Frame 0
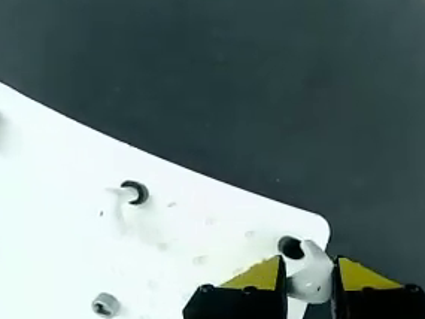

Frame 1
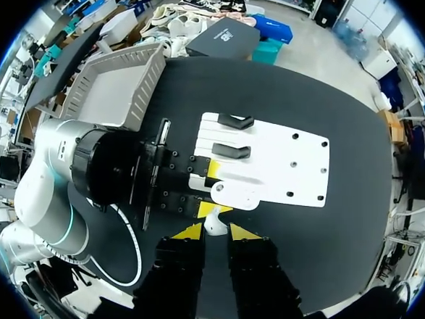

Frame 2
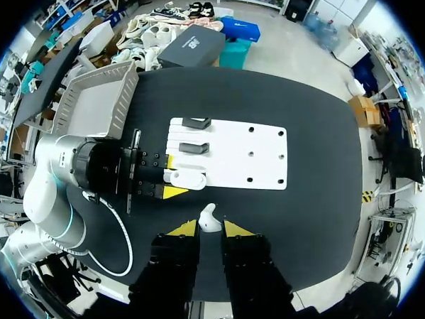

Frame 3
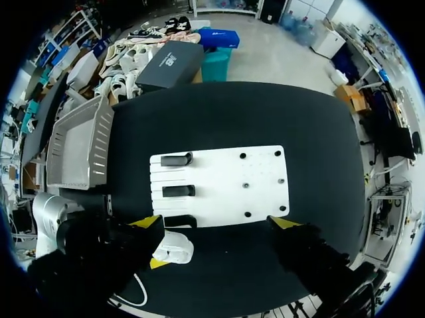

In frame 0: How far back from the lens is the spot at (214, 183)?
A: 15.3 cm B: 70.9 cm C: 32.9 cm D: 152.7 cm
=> A
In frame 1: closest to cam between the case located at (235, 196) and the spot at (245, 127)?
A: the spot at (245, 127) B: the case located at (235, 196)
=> B
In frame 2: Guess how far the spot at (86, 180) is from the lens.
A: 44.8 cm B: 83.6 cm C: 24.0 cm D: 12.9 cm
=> D
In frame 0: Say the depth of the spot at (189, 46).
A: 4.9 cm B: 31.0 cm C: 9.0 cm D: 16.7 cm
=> D
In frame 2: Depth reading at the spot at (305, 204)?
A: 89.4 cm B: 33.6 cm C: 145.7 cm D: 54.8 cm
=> B
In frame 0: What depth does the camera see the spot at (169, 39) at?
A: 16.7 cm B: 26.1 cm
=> A
